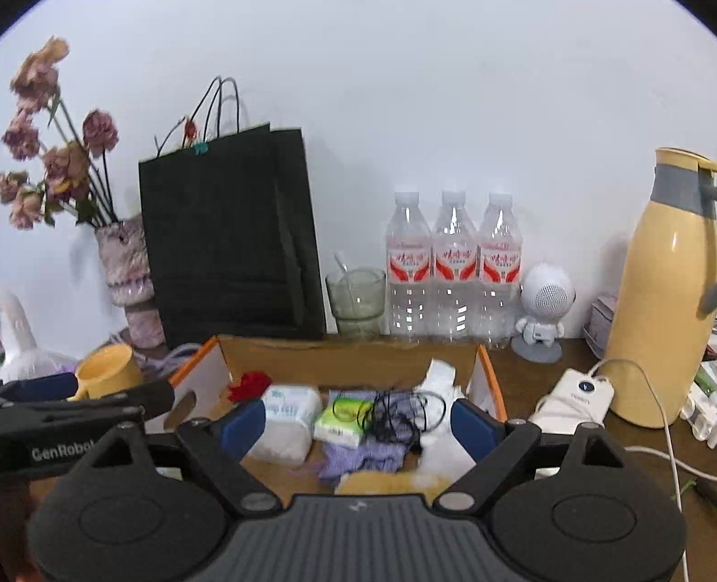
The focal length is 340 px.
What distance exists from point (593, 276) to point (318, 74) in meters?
0.516

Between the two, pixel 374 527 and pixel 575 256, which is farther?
pixel 575 256

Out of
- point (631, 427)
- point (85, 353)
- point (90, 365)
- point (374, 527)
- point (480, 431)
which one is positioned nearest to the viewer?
point (374, 527)

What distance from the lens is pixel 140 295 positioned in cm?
49.1

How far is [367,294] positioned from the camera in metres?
0.487

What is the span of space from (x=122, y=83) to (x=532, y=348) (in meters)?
0.890

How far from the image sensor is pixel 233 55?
1.375 feet

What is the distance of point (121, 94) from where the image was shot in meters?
0.467

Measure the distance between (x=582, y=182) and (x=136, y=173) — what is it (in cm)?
76.9

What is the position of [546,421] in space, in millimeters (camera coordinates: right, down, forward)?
(183, 122, 273)

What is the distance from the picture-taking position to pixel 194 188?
16.05 inches

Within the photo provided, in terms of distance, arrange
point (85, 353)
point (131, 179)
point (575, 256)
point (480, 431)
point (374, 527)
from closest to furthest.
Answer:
point (374, 527)
point (480, 431)
point (575, 256)
point (131, 179)
point (85, 353)

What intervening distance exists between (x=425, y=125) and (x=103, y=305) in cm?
82.8

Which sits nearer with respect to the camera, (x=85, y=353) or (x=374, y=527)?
(x=374, y=527)

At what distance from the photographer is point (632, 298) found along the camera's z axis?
0.937 feet

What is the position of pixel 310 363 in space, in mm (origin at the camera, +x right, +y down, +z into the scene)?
(-57, 86, 396)

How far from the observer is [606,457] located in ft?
0.209

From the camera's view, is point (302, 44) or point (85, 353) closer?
point (302, 44)

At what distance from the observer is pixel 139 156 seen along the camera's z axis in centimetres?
51.3

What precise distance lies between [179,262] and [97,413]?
1.288ft

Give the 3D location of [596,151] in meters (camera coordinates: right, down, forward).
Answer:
(0.343, -0.214, 0.372)

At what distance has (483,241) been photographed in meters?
0.425

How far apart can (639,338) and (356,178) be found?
420mm
